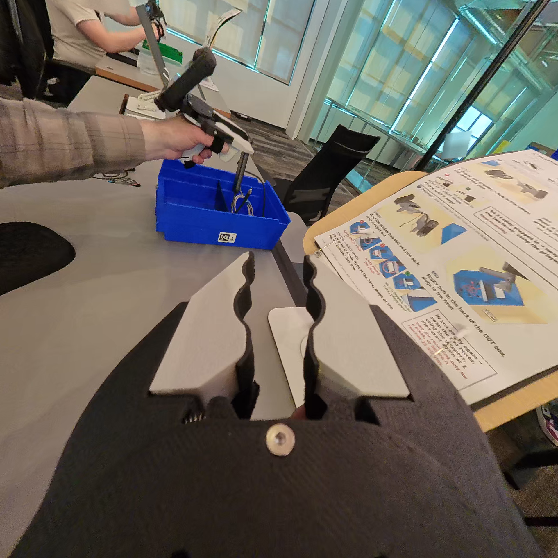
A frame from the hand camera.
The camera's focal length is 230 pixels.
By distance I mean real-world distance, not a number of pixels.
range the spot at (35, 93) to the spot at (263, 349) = 228 cm
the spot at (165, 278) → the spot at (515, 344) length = 51 cm
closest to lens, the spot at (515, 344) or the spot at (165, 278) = The spot at (515, 344)
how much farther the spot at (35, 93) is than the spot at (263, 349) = 107 cm
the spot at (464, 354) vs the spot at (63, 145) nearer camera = The spot at (464, 354)
